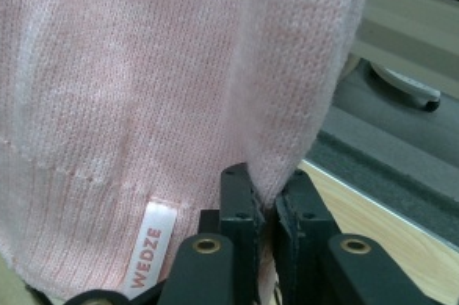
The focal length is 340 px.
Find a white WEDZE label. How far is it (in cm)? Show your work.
Position in the image: (155, 229)
Edge pixels: (135, 247), (164, 255)
Apparent span = sqrt((164 - 135)^2 + (255 - 247)^2) = 30 px
Real span ≈ 1.3 cm
Depth = focal length * real span / apparent span = 340 * 1.3 / 30 = 14.7 cm
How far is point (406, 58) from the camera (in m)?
1.16
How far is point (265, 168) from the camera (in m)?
0.09
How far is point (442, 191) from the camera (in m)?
1.26
